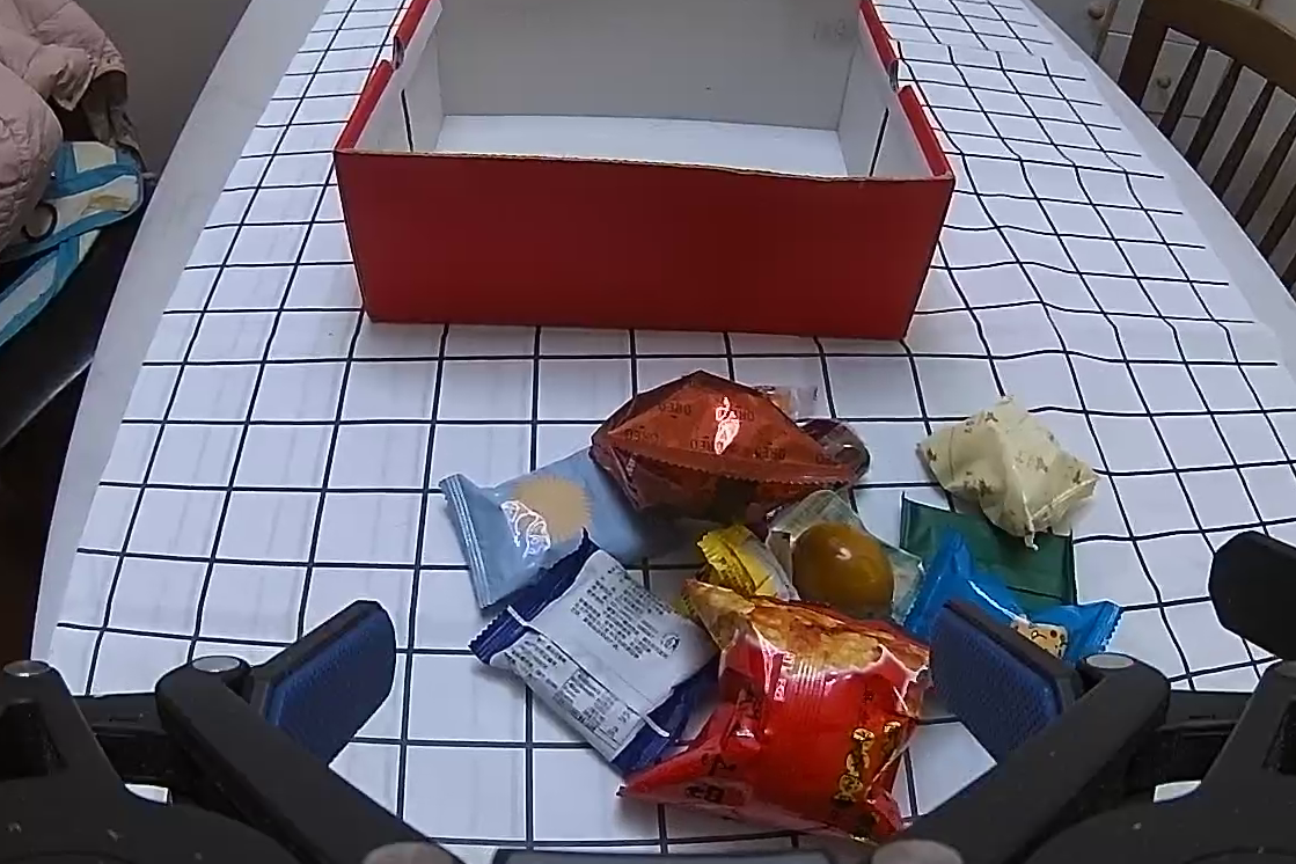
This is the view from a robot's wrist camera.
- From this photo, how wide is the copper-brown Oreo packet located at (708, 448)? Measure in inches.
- approx. 2.0 inches
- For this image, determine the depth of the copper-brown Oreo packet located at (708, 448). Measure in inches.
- approx. 11.9 inches
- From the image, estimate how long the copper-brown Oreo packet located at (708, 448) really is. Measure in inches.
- approx. 3.8 inches
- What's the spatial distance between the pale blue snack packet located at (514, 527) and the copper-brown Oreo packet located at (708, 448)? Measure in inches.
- approx. 3.7 inches
